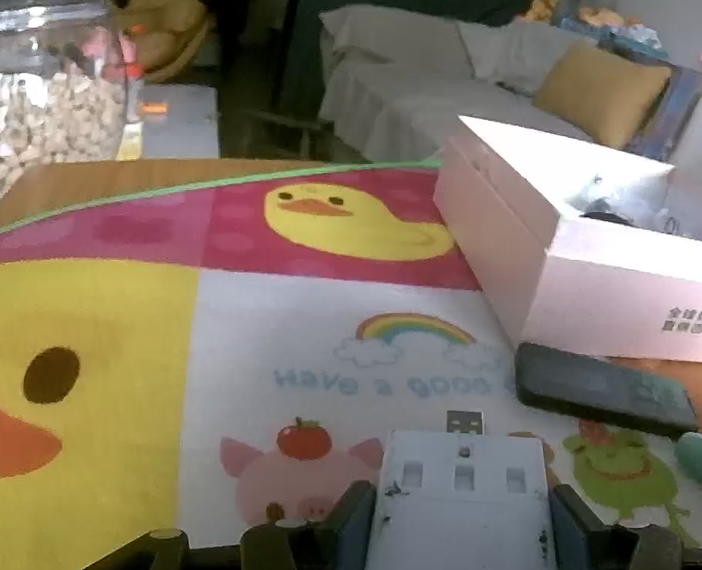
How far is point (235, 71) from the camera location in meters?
3.407

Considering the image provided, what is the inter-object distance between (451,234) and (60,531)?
0.297 metres

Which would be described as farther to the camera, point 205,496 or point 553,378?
point 553,378

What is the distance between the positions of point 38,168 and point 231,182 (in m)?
0.184

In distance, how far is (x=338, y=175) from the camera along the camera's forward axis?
444 millimetres

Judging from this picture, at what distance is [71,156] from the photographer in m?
0.576

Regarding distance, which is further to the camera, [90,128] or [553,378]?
[90,128]

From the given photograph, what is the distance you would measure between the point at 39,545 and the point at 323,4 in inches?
88.65

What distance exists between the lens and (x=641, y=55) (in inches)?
51.82

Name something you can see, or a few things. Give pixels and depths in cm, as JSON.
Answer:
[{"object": "white USB hub", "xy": [462, 531], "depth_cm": 11.8}, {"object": "dark smartphone", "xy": [603, 392], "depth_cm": 22.5}, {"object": "cartoon mat", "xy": [72, 392], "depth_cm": 18.7}, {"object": "open white box", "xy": [626, 285], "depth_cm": 24.1}]

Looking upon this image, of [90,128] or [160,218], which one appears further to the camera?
[90,128]

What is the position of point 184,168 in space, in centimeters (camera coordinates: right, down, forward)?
(-13.3, -9.3, 43.5)

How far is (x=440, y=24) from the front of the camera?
2017 millimetres

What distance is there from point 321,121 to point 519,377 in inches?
72.63

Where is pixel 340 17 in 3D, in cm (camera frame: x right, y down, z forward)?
(-7.6, -102.1, 203.1)

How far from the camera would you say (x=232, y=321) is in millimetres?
243

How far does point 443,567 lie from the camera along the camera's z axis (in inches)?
4.33

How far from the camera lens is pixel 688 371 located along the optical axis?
25.9 cm
